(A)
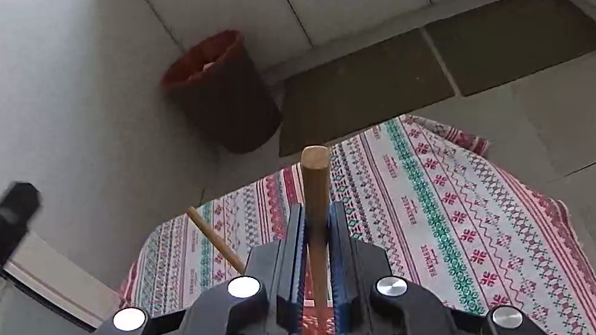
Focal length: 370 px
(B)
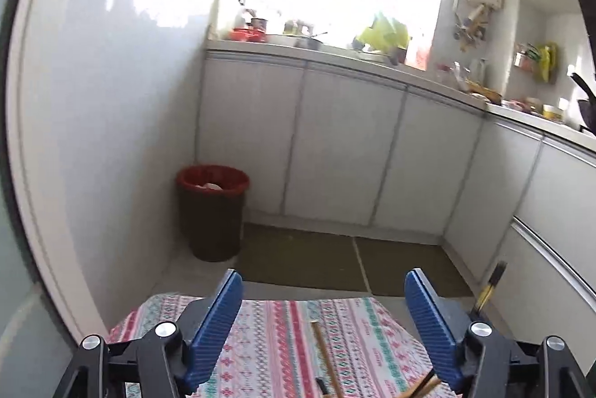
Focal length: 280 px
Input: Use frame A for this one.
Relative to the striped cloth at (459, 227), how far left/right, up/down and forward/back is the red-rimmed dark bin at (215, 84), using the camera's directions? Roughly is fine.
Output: left by 422mm, up by 219mm and forward by 564mm
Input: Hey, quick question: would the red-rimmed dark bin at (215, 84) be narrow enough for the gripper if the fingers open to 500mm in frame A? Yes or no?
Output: yes
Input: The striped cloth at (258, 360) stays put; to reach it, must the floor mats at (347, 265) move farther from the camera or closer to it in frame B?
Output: closer
